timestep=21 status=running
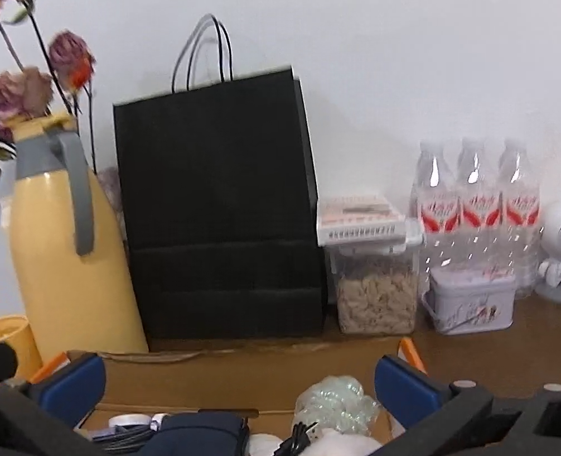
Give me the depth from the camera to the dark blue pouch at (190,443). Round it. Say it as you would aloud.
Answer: Twenty-three centimetres.
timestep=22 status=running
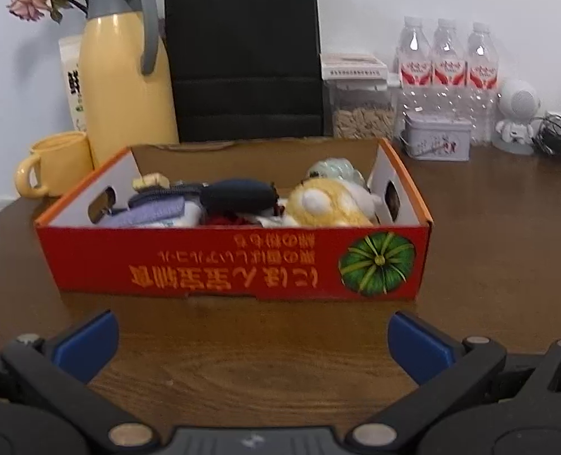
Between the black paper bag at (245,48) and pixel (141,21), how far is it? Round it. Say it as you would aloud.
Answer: Eighteen centimetres.
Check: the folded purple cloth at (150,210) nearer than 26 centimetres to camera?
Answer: No.
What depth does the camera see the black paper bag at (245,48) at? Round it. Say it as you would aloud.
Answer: Sixty-two centimetres.
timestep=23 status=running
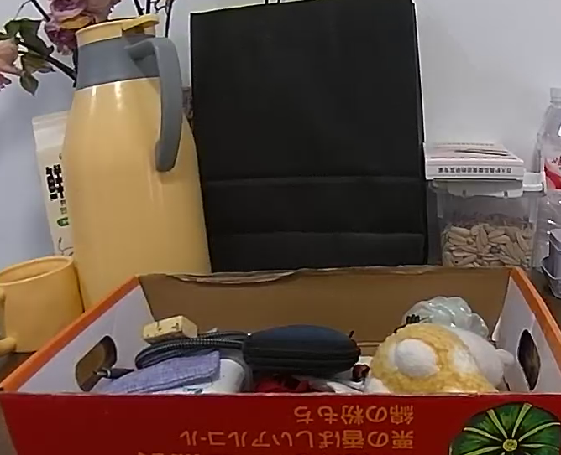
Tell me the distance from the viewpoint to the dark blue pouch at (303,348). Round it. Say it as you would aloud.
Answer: Thirty-seven centimetres.
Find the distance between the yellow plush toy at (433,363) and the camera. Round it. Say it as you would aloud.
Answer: Thirty-two centimetres.
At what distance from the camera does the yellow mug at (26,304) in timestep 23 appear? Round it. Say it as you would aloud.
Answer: Fifty-nine centimetres.
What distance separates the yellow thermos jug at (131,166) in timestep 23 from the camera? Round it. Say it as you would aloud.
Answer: Fifty-eight centimetres.
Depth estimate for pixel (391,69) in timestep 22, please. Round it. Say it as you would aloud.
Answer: Seventy centimetres.
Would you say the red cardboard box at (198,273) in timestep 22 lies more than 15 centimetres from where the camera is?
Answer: Yes.
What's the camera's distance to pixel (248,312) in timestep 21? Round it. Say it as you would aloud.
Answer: Fifty-two centimetres.
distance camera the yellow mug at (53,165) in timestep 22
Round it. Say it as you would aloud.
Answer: Fifty-four centimetres.
